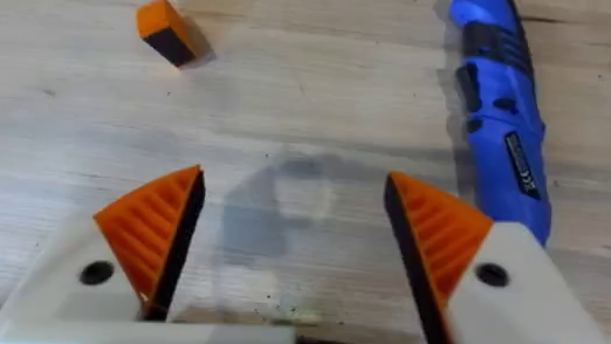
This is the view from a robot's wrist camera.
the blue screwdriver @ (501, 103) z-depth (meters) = 0.31
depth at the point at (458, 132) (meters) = 0.35
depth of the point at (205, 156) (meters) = 0.34
